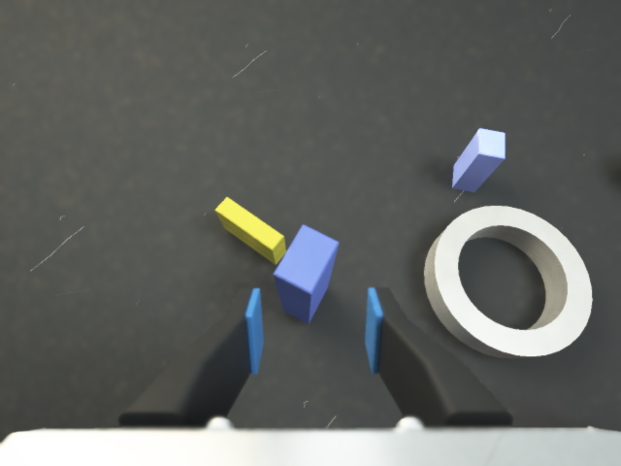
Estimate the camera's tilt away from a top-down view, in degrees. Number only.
23
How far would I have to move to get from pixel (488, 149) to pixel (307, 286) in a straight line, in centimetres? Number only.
18.0
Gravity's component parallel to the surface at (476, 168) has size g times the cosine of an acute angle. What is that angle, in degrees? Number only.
0
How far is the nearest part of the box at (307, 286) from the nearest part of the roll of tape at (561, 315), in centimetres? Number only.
7.4
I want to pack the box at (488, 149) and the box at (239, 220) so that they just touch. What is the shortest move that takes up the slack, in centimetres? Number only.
15.1
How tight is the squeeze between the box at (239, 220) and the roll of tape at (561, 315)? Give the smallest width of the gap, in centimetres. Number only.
10.8
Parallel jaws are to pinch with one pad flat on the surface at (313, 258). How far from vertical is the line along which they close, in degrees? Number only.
0
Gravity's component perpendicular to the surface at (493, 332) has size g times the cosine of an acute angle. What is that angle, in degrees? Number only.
0
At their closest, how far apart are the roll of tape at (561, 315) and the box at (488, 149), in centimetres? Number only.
2.4
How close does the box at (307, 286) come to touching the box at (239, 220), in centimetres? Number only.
2.2
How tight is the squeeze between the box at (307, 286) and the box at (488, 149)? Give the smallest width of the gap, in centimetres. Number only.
13.9
